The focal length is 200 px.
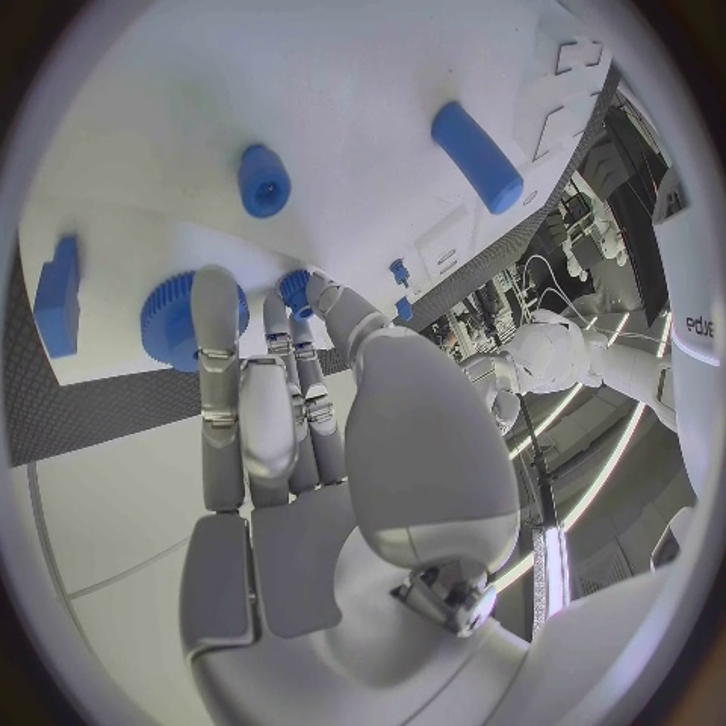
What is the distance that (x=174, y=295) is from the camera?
0.219ft

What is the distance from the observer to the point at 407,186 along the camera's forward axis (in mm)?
94

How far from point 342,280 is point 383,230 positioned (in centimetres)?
4.6

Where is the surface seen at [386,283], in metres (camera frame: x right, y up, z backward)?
(0.032, 0.065, -0.203)

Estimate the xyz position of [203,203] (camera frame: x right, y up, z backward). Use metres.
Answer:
(-0.052, 0.044, -0.051)

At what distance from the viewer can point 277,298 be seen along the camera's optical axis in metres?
0.121

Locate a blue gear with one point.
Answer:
(170, 319)

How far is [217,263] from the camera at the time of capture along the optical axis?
0.079 metres

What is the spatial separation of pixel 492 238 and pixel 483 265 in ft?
0.485

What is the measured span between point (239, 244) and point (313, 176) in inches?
1.61

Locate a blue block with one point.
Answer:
[58,295]

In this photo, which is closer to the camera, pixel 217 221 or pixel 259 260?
pixel 217 221

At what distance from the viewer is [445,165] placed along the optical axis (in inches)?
3.44

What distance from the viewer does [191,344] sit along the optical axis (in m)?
0.078

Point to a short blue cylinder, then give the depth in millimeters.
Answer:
(265, 180), 38 millimeters

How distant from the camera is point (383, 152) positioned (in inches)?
2.66

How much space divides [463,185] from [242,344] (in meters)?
0.196

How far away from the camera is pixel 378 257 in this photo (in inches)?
5.99

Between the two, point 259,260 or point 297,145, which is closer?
point 297,145

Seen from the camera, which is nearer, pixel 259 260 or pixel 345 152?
pixel 345 152
